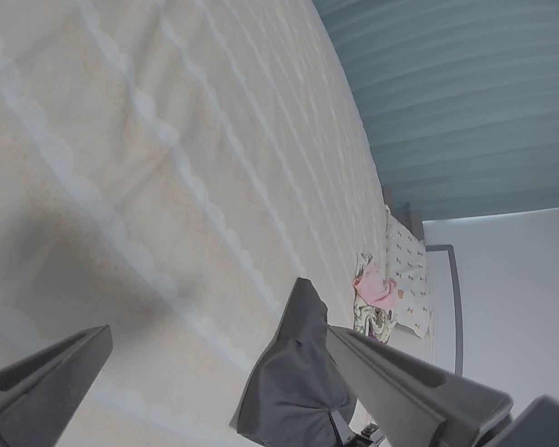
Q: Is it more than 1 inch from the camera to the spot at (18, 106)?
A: yes
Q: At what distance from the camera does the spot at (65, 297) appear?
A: approximately 3.3 inches
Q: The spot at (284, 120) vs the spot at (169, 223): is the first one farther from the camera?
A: yes
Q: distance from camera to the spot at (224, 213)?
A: approximately 7.8 inches
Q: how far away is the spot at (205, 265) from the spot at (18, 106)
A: approximately 6.4 inches
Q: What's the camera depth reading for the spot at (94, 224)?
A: approximately 4.0 inches
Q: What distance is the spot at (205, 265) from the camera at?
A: approximately 6.9 inches
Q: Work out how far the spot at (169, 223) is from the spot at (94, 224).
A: approximately 2.1 inches
